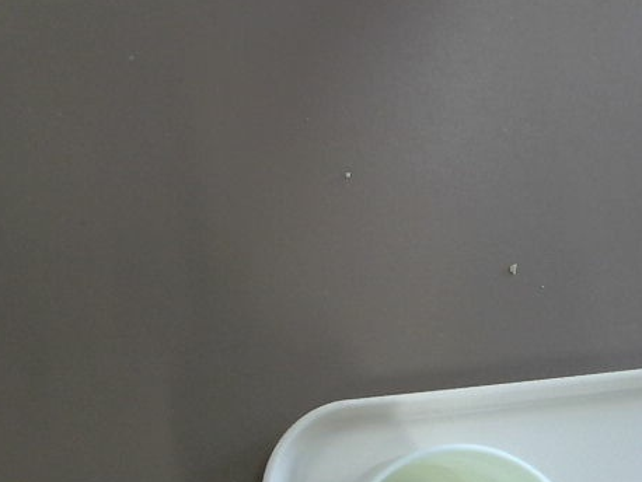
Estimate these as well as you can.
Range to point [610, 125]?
~30.9 cm.
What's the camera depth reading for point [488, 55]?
~31.0 cm.
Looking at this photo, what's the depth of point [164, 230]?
~26.8 cm.
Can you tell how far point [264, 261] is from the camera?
~27.0 cm.
